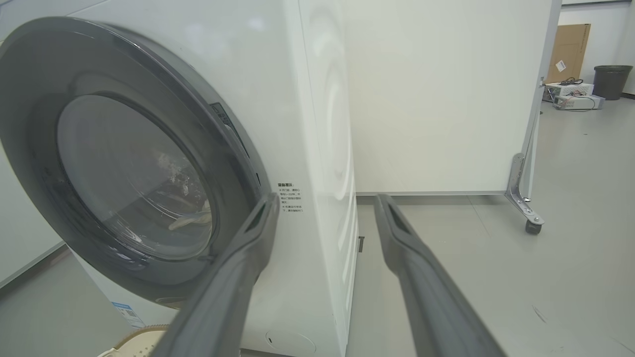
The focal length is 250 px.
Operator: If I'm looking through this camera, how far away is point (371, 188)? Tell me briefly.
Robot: In this image, the depth of point (371, 188) is roughly 91.2 cm.
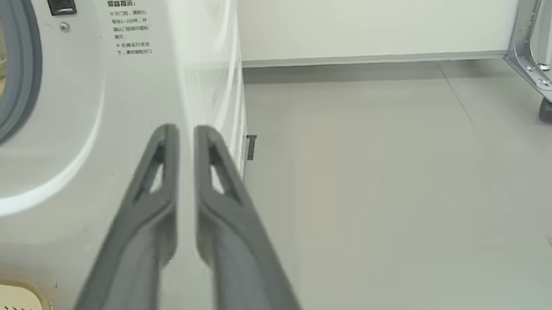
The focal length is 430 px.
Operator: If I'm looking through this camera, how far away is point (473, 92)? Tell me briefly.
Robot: In this image, the depth of point (473, 92) is roughly 98.8 cm.
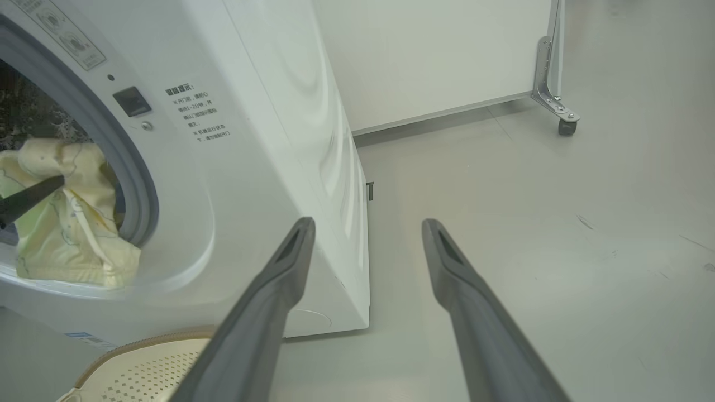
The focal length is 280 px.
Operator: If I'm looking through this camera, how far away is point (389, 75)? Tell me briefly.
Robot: In this image, the depth of point (389, 75) is roughly 72.5 cm.
